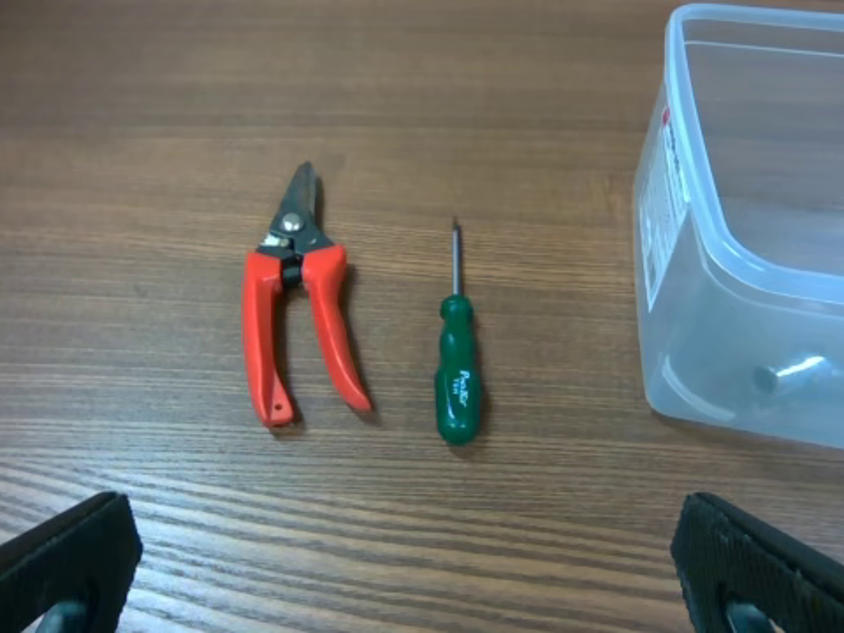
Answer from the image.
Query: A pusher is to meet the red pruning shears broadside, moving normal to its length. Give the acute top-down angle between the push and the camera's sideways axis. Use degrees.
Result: 12
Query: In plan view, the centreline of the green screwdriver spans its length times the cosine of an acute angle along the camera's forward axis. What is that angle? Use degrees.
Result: 0
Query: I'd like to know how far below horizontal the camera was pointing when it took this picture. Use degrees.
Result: 50
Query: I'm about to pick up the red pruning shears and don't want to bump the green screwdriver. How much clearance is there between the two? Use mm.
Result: 27
